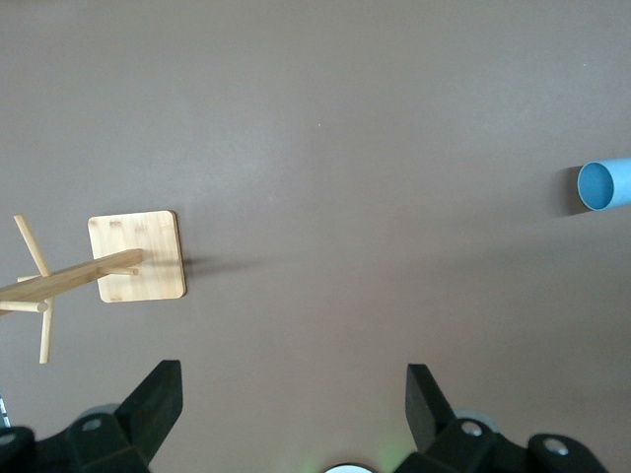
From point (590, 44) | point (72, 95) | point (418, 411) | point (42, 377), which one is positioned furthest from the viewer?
point (42, 377)

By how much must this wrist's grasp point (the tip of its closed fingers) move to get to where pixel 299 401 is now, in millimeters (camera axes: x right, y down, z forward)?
(-26, 241, 553)

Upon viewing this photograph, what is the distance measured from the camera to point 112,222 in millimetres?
684

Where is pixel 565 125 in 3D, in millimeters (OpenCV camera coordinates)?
(404, -188, 619)

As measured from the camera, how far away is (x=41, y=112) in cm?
67.1

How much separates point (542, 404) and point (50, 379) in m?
0.937

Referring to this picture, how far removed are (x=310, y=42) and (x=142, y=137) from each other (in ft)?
1.086

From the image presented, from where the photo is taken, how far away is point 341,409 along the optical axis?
0.714m

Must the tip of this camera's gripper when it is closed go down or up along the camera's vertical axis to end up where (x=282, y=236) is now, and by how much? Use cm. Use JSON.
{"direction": "up", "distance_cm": 7.1}

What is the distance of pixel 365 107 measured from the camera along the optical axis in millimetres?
635

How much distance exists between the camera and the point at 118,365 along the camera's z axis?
0.732 m

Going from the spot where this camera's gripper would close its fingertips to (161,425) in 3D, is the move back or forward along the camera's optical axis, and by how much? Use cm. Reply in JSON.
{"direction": "back", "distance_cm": 3.1}

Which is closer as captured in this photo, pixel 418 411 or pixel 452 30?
pixel 418 411

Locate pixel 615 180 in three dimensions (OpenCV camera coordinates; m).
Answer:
(0.434, -0.088, 0.553)

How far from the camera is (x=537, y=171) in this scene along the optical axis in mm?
632

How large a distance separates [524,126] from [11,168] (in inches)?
35.46

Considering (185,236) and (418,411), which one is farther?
(185,236)

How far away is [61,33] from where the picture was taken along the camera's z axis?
65.0 centimetres

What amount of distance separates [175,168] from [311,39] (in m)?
0.316

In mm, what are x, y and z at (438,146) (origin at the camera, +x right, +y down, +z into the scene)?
(200, -158, 636)

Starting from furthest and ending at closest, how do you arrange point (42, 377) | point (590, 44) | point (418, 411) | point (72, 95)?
point (42, 377)
point (72, 95)
point (590, 44)
point (418, 411)

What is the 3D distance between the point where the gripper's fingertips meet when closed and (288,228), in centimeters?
51.7

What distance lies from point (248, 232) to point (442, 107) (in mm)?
389

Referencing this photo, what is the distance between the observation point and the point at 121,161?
674 mm

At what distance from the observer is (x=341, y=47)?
624mm

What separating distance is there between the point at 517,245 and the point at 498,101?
0.242m

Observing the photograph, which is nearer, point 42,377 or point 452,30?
point 452,30
